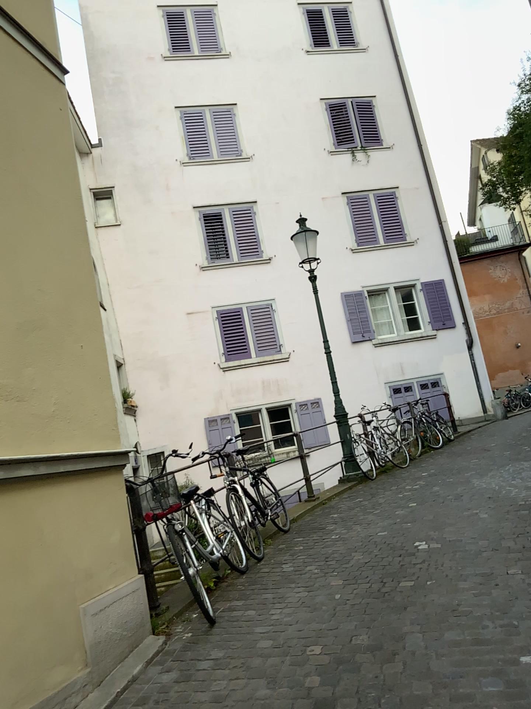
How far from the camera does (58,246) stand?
3.86 metres

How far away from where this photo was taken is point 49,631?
296cm

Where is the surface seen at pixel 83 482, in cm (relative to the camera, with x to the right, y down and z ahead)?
(-111, 78, 356)

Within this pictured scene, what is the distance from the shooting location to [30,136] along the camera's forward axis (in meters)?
3.85

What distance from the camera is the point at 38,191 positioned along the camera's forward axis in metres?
3.81

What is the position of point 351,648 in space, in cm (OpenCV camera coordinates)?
(46, 159, 319)

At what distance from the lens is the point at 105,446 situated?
389 cm

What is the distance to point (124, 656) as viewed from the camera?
135 inches

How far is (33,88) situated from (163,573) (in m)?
3.66

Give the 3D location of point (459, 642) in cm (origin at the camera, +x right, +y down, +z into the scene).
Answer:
(99, 149, 304)

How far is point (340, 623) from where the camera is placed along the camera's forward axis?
139 inches

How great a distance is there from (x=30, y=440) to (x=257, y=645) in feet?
5.73

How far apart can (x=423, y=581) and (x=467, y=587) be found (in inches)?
12.6

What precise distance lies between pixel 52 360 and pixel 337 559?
2843 mm

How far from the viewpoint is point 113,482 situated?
390 centimetres

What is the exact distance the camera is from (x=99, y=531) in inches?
141
